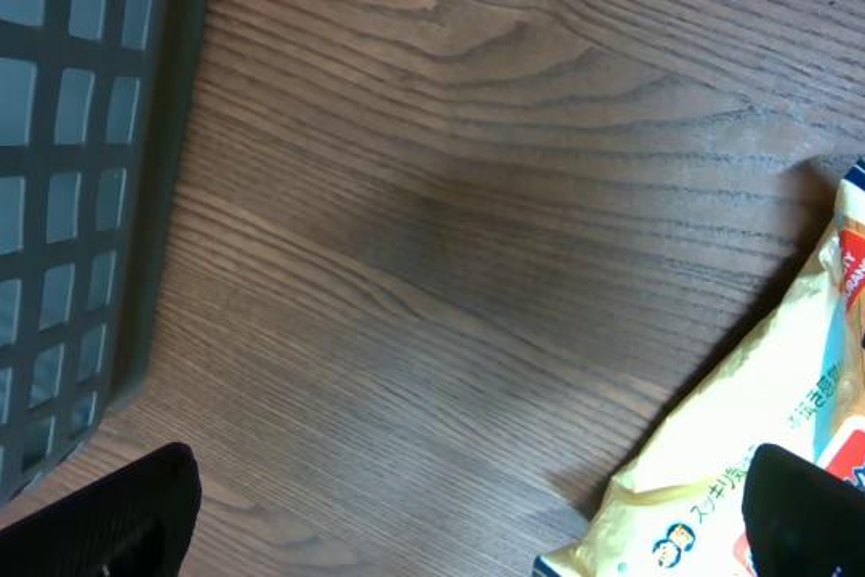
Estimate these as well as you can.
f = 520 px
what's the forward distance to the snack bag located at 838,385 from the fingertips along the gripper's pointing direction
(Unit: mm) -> That'd be 80 mm.
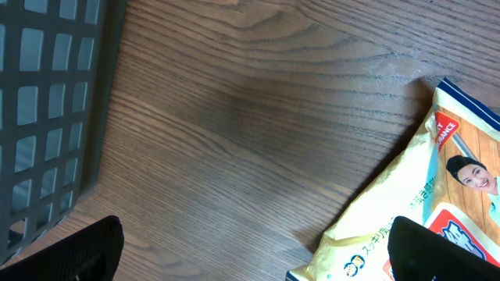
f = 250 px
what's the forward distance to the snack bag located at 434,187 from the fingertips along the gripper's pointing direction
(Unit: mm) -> That'd be 81 mm.
